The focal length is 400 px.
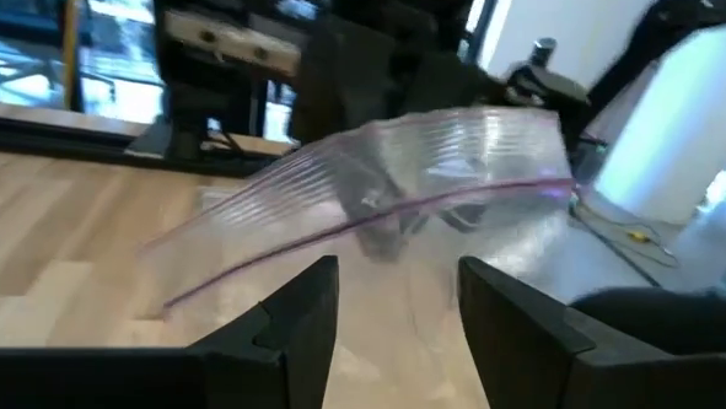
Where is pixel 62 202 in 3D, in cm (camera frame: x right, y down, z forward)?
(-37.3, -0.3, 49.0)

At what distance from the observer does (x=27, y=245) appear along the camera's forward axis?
41.6 cm

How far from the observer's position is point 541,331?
0.065m

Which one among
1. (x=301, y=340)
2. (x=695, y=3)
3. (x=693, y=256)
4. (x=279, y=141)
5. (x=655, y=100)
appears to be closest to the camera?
(x=301, y=340)

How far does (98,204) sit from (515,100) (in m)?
0.518

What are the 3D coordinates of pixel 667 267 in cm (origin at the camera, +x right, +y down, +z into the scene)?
(182.6, 37.5, 235.5)

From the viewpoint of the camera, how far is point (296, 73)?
151mm

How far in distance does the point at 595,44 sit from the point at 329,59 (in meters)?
3.354

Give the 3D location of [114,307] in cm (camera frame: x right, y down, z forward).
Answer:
(-23.6, 9.8, 37.5)

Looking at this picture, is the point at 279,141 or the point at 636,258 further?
the point at 636,258

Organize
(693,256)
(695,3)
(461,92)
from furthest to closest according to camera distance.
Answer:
(693,256) > (695,3) > (461,92)

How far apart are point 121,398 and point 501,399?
0.230ft

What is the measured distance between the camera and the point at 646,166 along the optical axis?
2.988m

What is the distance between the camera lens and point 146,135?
640 millimetres

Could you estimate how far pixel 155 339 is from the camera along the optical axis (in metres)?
0.356

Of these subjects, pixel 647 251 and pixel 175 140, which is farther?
pixel 647 251

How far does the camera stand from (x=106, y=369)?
34mm

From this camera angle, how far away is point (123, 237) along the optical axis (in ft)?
1.511

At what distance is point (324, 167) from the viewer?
0.139 meters

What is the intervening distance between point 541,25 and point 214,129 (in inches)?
112.68

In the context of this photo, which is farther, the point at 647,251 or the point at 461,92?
the point at 647,251

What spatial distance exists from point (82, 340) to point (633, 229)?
127.43 inches

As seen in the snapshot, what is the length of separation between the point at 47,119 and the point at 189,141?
256 mm
